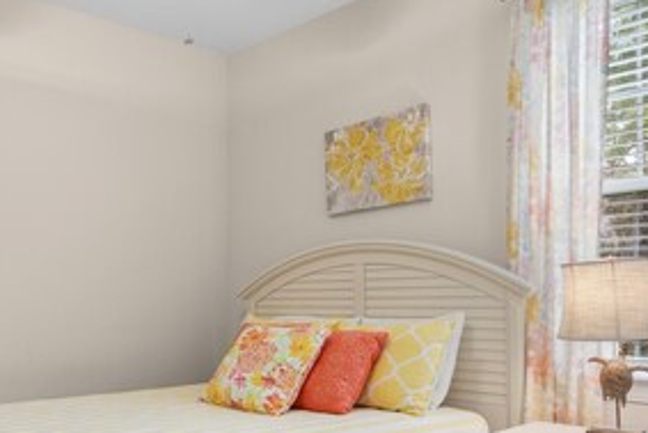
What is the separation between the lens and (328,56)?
13.2 ft

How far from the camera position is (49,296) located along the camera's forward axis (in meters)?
3.39

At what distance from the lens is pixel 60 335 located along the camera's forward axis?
3413mm

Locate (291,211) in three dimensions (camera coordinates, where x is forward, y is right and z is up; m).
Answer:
(4.12, -0.21, 0.02)

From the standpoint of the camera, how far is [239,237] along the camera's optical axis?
4.42 metres

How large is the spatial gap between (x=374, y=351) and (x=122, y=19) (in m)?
2.35

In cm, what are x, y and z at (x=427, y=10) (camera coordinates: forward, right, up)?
(364, 45, 97)

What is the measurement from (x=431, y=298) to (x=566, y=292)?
0.80 meters

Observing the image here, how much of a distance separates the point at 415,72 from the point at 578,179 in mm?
1029

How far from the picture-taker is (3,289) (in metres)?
3.19

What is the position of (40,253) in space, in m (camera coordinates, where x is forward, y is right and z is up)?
(3.37, -1.49, -0.19)

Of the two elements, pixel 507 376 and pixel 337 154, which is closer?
pixel 507 376

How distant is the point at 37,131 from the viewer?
3443mm

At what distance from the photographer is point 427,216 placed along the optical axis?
3.54 meters

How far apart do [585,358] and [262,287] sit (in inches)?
69.8

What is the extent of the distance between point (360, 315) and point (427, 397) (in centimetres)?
75

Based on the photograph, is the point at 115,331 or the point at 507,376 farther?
the point at 115,331

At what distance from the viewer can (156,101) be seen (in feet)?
13.5

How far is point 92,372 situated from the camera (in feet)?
11.6

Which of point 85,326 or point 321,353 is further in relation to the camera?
point 85,326

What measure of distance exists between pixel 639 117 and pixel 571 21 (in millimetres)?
466
